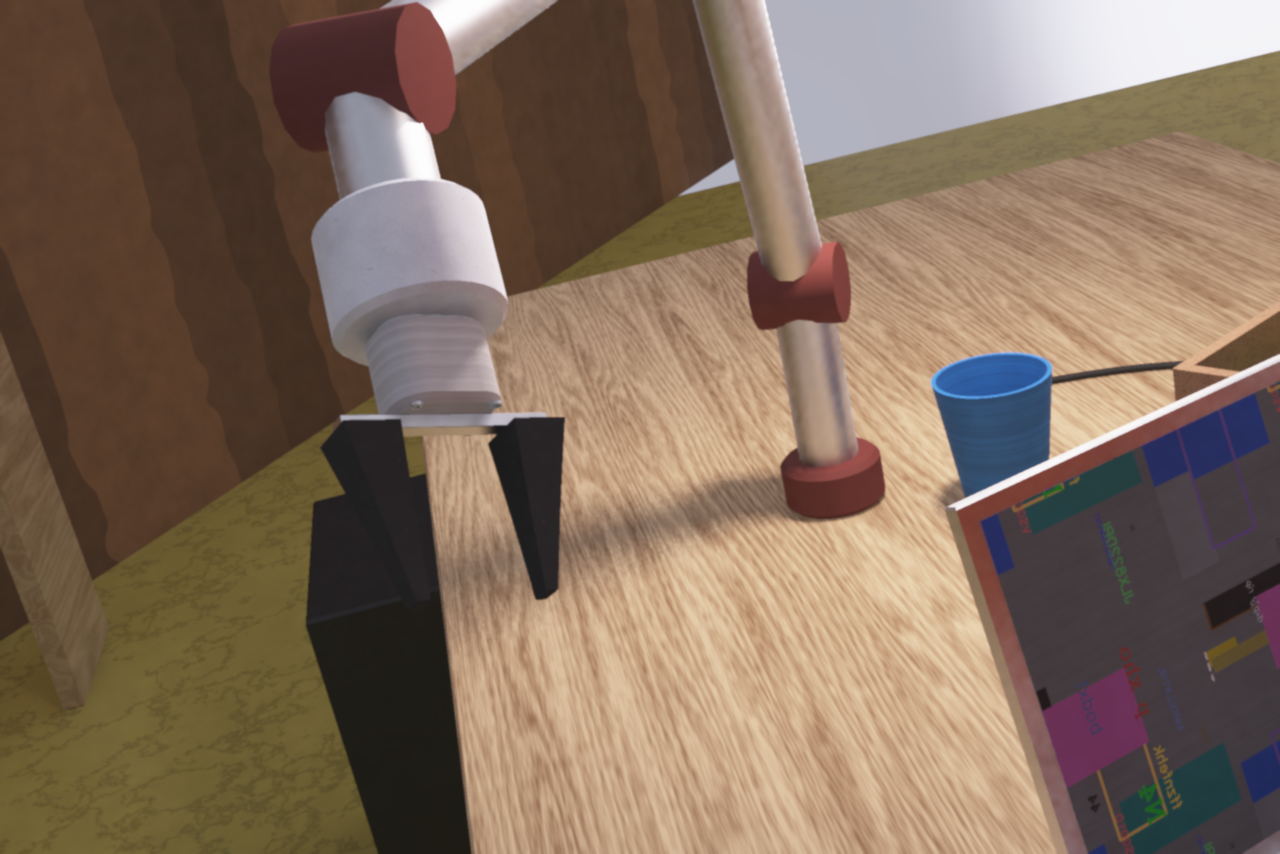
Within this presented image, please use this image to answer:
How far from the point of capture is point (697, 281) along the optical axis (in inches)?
67.84

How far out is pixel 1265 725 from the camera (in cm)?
69.5

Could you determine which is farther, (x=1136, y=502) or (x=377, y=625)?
(x=377, y=625)

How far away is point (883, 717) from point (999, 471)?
24.4 cm

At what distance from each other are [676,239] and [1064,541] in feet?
14.299

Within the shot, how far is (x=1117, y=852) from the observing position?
661 millimetres

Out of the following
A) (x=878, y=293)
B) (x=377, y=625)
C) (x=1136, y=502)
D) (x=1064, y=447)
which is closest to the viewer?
(x=1136, y=502)

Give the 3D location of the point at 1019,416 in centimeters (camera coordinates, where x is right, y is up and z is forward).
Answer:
(24.5, 0.7, 103.6)

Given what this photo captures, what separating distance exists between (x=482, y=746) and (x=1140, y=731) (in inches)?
15.97

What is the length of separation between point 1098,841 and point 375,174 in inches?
15.73

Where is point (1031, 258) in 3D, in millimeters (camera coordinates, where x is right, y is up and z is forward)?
(382, 164, 1563)

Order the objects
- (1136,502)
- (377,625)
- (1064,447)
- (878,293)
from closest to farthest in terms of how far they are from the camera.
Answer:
1. (1136,502)
2. (1064,447)
3. (878,293)
4. (377,625)

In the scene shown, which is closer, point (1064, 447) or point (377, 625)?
point (1064, 447)

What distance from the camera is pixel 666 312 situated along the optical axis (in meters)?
1.643

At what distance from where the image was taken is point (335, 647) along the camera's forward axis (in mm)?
1846

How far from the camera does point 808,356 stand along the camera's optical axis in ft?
3.565

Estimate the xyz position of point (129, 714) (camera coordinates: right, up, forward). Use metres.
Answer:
(-0.883, -0.497, 2.772)

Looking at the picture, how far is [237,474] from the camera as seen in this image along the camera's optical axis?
372.5 cm

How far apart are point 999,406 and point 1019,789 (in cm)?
30.9

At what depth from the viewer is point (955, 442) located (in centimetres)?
106.6

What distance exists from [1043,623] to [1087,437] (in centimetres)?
53.6

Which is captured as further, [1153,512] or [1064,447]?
[1064,447]

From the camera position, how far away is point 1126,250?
1527mm
